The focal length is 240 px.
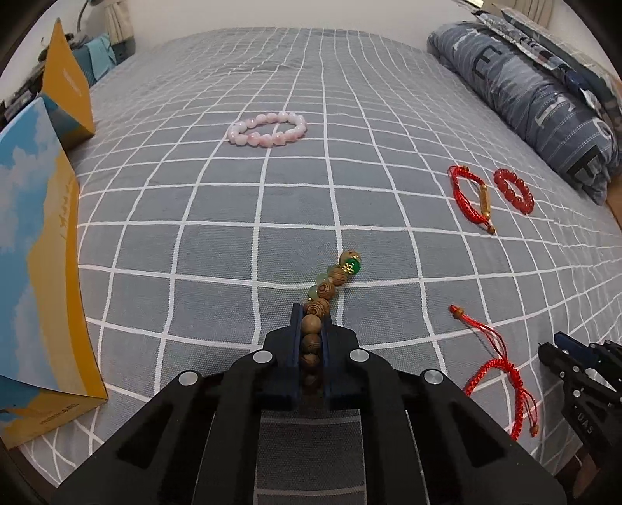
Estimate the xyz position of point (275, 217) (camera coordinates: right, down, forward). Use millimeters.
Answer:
(-21, -24, 148)

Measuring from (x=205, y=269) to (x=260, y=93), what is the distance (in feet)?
0.987

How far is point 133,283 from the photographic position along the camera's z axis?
116mm

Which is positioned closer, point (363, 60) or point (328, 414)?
point (328, 414)

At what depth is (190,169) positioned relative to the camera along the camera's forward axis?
17.1cm

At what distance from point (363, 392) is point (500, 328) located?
12.5 centimetres

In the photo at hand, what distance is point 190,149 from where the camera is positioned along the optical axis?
0.621ft

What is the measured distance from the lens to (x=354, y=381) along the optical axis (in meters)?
0.067

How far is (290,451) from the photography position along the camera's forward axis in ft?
0.259

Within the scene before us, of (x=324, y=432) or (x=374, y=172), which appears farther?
(x=374, y=172)

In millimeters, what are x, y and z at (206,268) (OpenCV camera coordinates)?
(-58, 7, 126)

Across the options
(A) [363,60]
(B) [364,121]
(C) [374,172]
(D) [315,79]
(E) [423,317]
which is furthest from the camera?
(A) [363,60]

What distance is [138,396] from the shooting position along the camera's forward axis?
0.083 metres

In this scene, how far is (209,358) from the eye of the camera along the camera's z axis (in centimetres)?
10.1

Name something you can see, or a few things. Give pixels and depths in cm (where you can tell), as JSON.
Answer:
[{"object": "pink bead bracelet", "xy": [267, 128]}, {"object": "folded blue quilt", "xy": [537, 97]}, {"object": "grey checked bed cover", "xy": [233, 218], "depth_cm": 14.6}, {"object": "wooden bead bracelet", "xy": [329, 289]}, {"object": "yellow box", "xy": [68, 97]}]

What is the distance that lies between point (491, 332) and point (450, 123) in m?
0.357

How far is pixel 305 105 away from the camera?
0.266 meters

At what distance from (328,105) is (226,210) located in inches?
8.79
